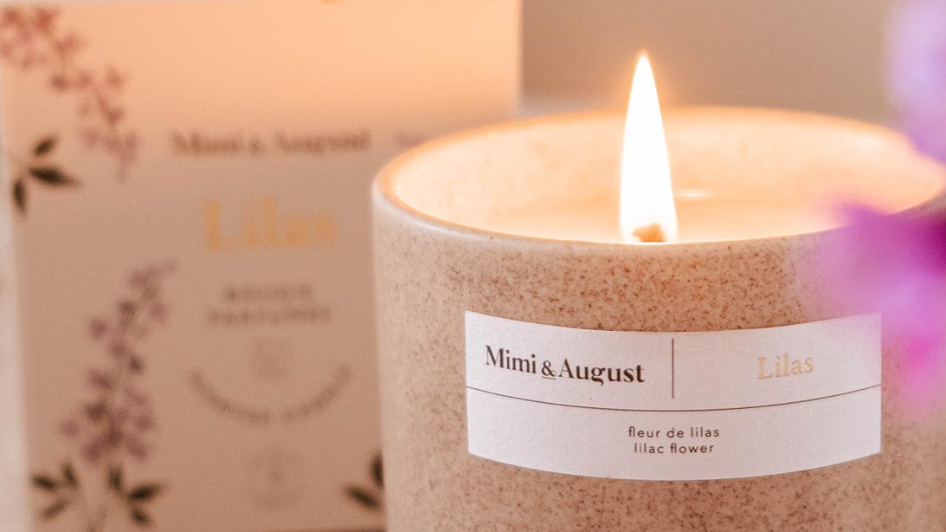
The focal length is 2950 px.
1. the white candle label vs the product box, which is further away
That's the product box.
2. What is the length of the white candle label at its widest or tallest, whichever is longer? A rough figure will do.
Approximately 6 cm.
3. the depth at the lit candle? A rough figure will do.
I'd say 43 cm.
